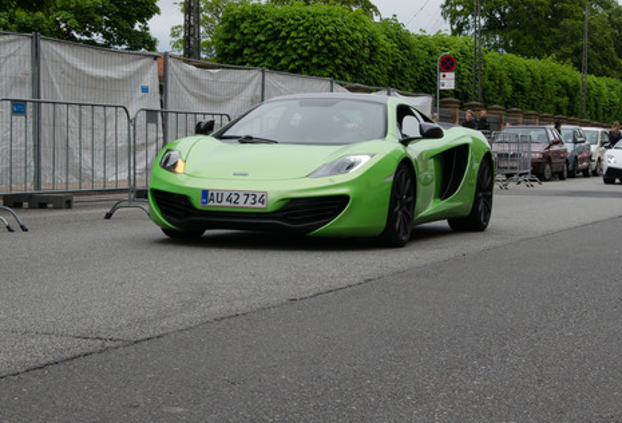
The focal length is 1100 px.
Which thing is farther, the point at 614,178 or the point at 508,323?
the point at 614,178

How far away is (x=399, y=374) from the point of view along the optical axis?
432cm

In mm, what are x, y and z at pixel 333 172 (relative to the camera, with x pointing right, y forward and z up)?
(179, 8662, 311)

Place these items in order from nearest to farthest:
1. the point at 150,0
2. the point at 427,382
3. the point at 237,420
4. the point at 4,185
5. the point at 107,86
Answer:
the point at 237,420 → the point at 427,382 → the point at 4,185 → the point at 107,86 → the point at 150,0

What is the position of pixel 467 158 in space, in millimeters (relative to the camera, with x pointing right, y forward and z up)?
(1535, 10819, 519)

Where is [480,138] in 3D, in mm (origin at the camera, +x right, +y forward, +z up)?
(1755, 11391, 754)

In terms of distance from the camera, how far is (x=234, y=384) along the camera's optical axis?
4.04m

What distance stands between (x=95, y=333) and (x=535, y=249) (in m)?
5.34

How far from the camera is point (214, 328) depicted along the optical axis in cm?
517

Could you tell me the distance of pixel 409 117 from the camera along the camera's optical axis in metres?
10.2

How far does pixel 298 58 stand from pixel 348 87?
959 centimetres

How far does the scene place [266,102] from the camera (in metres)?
10.3

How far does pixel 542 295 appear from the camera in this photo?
6617 mm

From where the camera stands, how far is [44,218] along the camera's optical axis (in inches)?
468

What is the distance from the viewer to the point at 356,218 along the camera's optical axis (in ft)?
28.4

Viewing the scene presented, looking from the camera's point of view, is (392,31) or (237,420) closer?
(237,420)

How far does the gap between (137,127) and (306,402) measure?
1142 cm

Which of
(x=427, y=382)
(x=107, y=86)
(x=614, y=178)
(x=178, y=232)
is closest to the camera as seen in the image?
(x=427, y=382)

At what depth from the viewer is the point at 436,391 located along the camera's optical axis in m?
4.06

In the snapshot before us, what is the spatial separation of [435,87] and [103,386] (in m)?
42.2

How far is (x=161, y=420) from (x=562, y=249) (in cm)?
652

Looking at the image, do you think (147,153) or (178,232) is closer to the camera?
(178,232)

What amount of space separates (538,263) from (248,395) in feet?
16.0
